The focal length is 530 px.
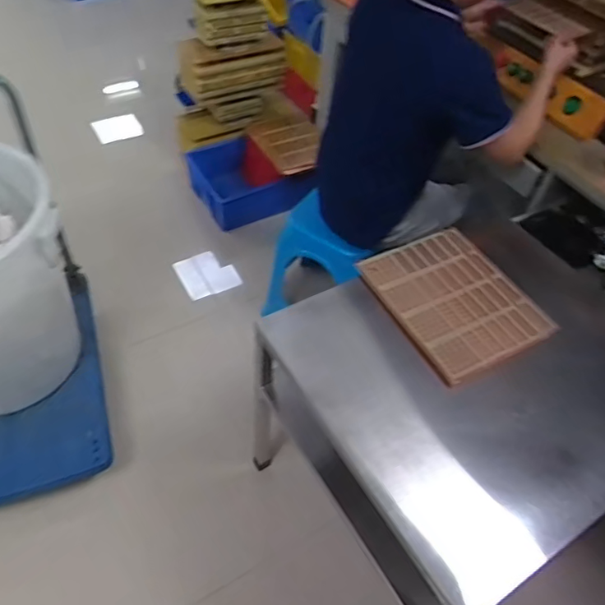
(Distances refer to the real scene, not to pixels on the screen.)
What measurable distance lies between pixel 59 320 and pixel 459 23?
3.954 ft

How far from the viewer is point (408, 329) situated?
1.046 m

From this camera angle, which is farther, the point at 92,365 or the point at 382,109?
the point at 92,365

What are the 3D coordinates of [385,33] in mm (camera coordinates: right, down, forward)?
(187, -608, 1197)

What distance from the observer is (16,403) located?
54.84 inches

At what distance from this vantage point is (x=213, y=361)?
184.3cm

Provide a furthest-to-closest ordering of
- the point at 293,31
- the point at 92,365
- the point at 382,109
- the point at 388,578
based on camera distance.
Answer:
1. the point at 293,31
2. the point at 92,365
3. the point at 382,109
4. the point at 388,578

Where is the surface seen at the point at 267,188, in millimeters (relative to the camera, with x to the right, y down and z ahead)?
(-138, -451, 2099)

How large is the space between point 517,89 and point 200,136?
52.93 inches

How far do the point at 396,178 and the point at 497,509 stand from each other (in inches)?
34.79

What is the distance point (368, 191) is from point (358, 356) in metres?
0.665

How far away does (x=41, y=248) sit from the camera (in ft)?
3.698

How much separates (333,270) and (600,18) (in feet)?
3.469

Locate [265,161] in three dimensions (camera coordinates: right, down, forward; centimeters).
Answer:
(-15.1, -56.9, 213.8)

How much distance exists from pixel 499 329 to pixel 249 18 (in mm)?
1621

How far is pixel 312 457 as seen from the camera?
106.9 centimetres

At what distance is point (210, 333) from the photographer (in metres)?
2.069

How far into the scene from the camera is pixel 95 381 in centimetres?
146.9

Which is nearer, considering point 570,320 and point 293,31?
point 570,320

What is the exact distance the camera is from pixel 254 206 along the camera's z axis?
83.90 inches

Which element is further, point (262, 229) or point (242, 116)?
point (242, 116)

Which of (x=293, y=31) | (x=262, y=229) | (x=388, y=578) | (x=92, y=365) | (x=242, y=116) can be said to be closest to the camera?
(x=388, y=578)

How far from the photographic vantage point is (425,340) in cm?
102.8
